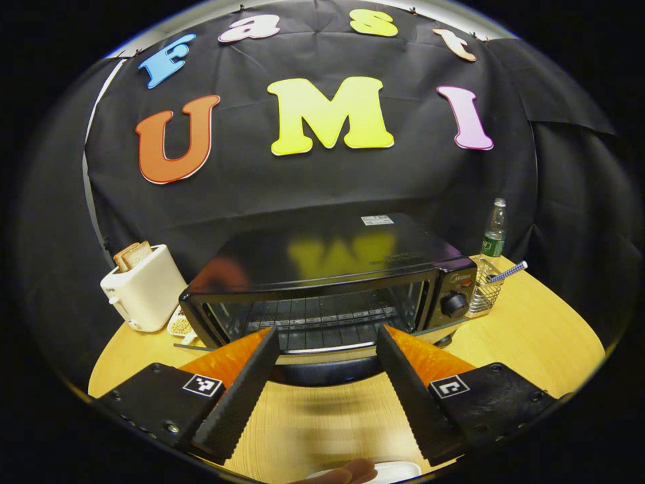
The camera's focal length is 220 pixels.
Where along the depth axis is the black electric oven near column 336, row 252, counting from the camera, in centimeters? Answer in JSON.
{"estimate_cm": 26.4}
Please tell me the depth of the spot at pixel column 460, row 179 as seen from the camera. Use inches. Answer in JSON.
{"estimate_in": 23.5}
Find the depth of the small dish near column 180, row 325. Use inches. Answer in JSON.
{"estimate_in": 14.3}
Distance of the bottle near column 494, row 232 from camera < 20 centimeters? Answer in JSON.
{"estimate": false}
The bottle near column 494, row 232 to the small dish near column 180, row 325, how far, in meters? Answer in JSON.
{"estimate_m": 0.799}
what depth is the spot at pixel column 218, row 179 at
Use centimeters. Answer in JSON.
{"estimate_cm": 55.3}
